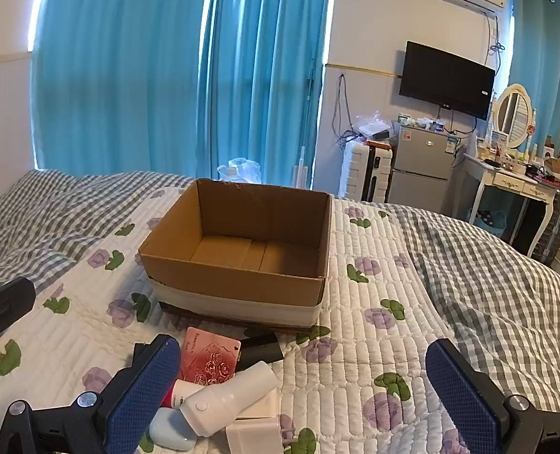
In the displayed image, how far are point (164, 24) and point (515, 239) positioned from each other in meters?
3.06

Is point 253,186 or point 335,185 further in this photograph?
point 335,185

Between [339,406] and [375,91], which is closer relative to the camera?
[339,406]

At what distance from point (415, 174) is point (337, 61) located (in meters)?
1.00

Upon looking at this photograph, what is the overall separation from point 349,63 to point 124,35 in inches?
59.32

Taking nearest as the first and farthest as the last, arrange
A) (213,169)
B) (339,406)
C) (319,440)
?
(319,440) < (339,406) < (213,169)

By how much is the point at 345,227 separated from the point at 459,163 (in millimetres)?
1837

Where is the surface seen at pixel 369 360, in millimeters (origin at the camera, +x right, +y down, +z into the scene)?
(101, 153, 301)

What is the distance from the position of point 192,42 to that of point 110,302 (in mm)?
2045

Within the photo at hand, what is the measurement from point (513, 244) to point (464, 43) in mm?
1717

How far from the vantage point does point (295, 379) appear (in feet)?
1.00

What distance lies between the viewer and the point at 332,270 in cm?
46.2

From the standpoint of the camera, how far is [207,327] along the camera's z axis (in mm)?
367

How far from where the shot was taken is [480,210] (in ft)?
6.05

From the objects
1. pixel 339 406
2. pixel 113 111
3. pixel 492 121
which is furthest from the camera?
pixel 492 121

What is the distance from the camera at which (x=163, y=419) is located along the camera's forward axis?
0.745 feet

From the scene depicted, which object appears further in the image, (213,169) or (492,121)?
(213,169)

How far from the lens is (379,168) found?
5.683 feet

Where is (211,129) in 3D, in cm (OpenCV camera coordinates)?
(-56.7, -80.2, 226.4)

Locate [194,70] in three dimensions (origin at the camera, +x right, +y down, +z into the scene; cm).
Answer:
(-65.0, -117.2, 189.9)

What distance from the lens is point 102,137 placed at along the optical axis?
46.97 inches

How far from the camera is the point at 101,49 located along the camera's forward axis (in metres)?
0.99

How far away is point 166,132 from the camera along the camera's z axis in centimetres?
173.8
